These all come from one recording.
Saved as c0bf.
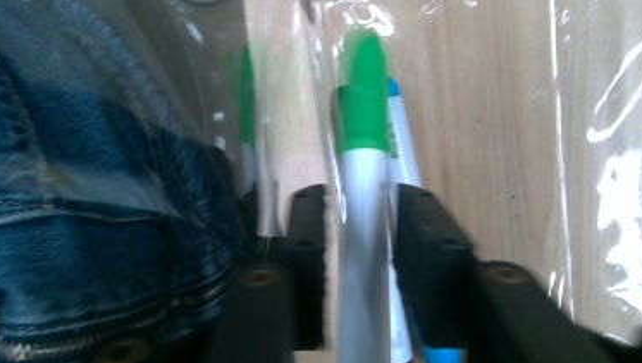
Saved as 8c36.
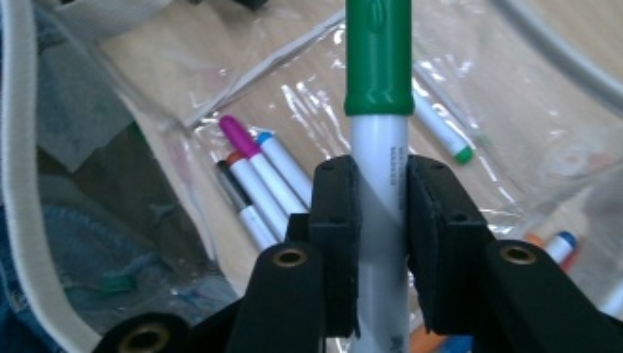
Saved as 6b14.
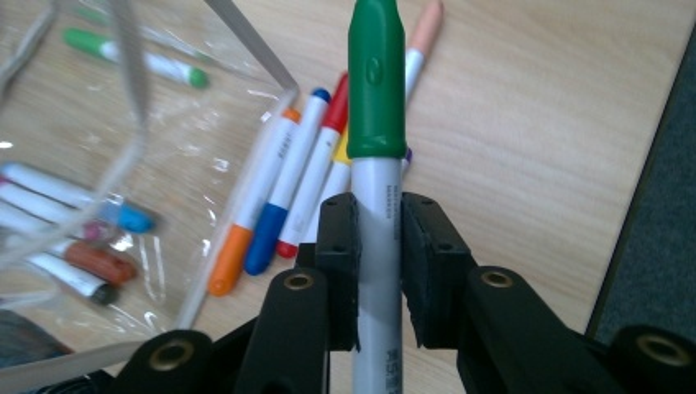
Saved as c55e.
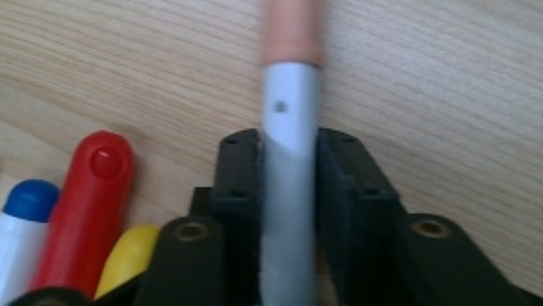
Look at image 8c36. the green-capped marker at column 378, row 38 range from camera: 102 mm
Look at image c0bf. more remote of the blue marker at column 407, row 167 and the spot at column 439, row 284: the blue marker at column 407, row 167
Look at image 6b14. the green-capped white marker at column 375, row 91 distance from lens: 103 mm
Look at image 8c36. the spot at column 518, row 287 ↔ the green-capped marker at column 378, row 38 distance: 68 mm
